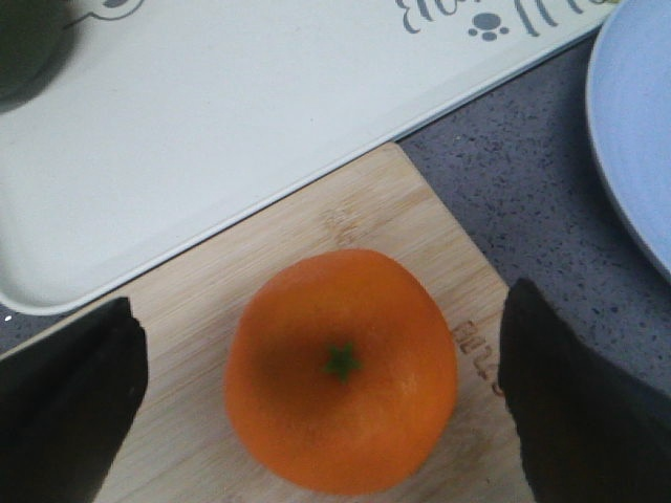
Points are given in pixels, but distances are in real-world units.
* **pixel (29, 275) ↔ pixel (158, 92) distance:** 11.0 centimetres
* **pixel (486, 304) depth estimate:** 20.3 centimetres
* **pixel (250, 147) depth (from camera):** 25.5 centimetres
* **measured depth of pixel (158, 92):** 27.3 centimetres
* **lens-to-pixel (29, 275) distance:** 23.2 centimetres
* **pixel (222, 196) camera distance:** 24.5 centimetres
